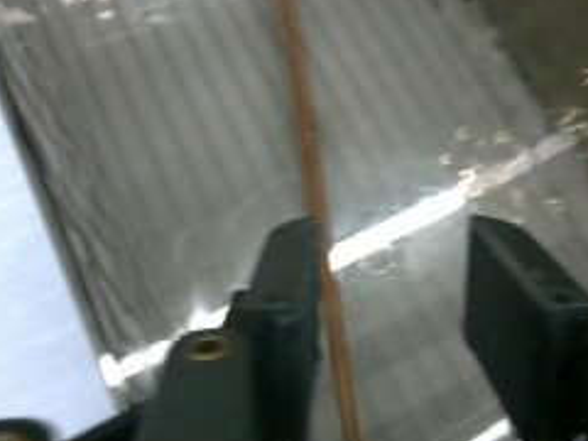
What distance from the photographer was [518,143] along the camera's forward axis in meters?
0.201

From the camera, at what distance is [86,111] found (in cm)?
20.6

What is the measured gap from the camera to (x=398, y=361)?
0.177m

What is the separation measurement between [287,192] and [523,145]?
9.4cm

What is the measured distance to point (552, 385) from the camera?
2.80 inches

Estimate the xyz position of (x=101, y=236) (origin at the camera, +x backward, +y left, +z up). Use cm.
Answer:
(-15.1, 5.2, -0.4)

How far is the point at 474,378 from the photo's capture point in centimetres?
17.6

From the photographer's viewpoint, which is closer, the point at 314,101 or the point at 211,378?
the point at 211,378

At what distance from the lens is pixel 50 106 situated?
0.168 m

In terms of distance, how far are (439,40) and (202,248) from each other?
12.7cm

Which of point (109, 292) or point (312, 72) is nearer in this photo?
point (109, 292)

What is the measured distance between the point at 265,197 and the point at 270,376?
4.89 inches

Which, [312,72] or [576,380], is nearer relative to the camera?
[576,380]

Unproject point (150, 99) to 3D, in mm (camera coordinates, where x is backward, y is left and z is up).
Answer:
(-208, 53, 46)

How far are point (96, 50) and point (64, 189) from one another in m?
0.099

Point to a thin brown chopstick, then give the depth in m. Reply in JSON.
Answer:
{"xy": [305, 113], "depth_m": 0.206}

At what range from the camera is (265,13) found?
0.722 ft

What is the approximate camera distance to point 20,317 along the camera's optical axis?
0.185 metres
